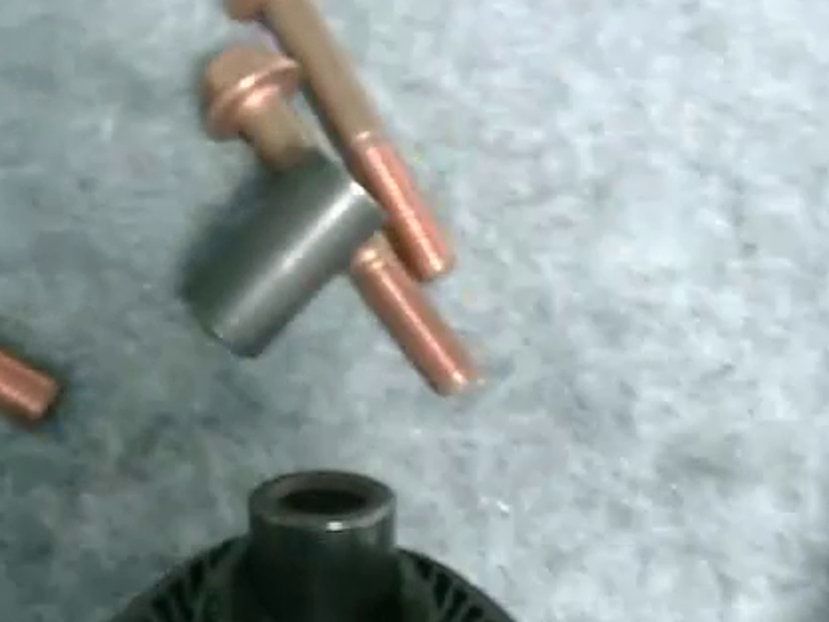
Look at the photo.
depth from camera for the dark cylindrical metal sleeve @ (303, 233)
Round it. Answer in a sentence.
The picture puts the dark cylindrical metal sleeve @ (303, 233) at a depth of 6 inches.
